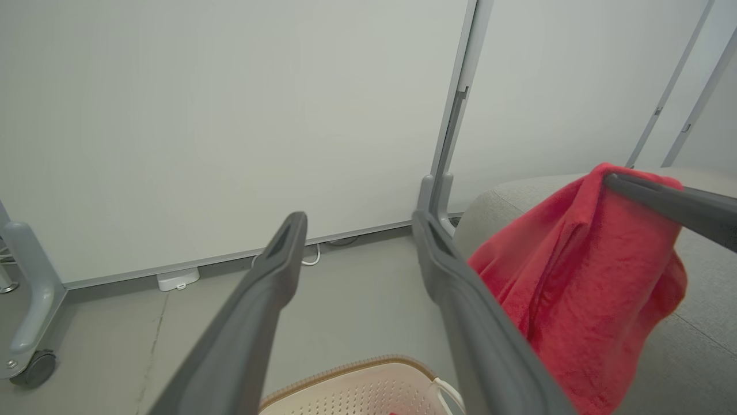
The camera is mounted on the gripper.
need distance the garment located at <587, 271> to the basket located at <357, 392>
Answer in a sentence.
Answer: The 3D distance between the garment located at <587, 271> and the basket located at <357, 392> comes to 401 mm.
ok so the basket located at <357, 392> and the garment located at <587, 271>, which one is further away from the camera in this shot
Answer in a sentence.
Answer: Seen from the camera, of the basket located at <357, 392> and the garment located at <587, 271> the further one is the basket.
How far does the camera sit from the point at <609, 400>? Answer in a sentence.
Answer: From the lens, the point at <609, 400> is about 176 mm away.
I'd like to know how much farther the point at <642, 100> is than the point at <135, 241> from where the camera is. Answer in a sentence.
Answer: Depth-wise, the point at <642, 100> exceeds the point at <135, 241> by 524 mm.
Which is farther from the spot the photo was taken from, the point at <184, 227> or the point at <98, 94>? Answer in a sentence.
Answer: Of the point at <184, 227> and the point at <98, 94>, the one sitting further away is the point at <184, 227>.
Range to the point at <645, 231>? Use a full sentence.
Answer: The distance between the camera and the point at <645, 231> comes out to 157 mm.
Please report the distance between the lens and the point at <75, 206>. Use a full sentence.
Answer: The distance between the camera and the point at <75, 206> comes out to 520 mm.
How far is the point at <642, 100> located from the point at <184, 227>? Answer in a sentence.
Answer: A straight line from the point at <642, 100> to the point at <184, 227> would be 1714 mm long.
